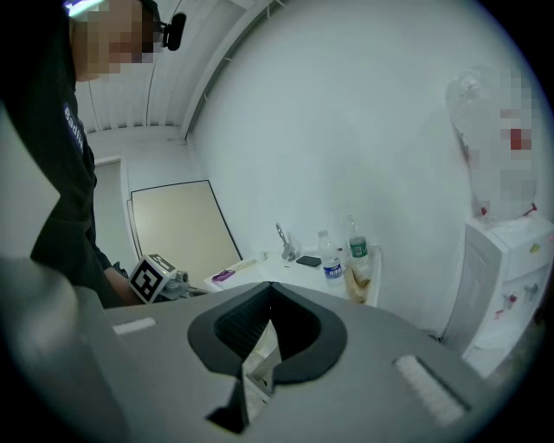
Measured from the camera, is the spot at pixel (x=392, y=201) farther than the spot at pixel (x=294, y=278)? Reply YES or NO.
NO.
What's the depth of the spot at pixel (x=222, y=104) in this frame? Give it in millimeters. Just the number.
1048
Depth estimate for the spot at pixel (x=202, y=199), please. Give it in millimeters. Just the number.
1421
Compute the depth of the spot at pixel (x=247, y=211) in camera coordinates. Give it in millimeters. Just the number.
1151
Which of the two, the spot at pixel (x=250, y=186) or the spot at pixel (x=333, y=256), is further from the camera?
spot at pixel (x=250, y=186)
